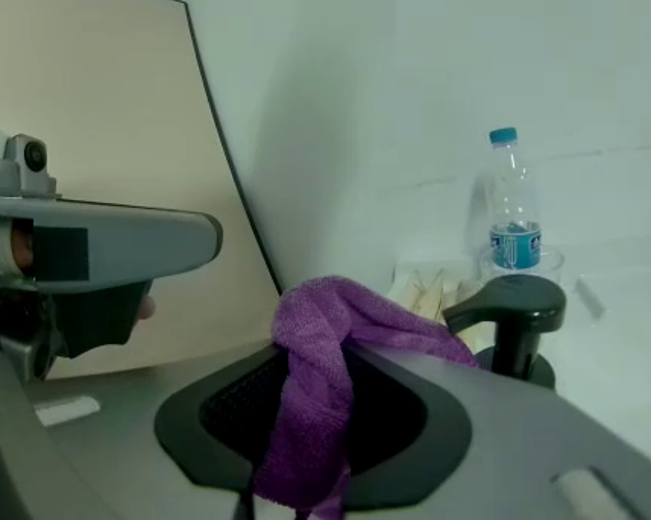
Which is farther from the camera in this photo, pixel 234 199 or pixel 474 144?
pixel 234 199

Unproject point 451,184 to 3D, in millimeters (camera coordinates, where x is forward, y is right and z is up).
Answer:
(306, 190, 110)

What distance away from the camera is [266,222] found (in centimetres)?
53.5

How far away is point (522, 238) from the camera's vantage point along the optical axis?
208mm

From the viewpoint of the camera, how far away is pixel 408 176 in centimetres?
33.6

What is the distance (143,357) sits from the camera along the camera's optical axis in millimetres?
335

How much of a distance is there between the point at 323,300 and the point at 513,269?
9.58 inches

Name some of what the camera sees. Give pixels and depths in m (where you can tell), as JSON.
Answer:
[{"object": "water bottle", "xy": [515, 225]}, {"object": "purple cloth", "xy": [320, 385], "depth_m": 0.091}]

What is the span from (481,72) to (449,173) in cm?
15.9

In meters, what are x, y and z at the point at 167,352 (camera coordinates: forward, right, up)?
(0.368, -0.289, -0.178)

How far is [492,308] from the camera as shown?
73 millimetres

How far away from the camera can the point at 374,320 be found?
11.0cm

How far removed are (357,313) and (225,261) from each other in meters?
0.44

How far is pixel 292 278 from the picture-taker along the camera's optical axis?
1.792ft

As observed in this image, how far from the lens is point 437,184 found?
0.32 m

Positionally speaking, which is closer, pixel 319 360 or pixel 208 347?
pixel 319 360

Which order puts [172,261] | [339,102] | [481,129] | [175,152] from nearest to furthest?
[172,261] → [481,129] → [339,102] → [175,152]
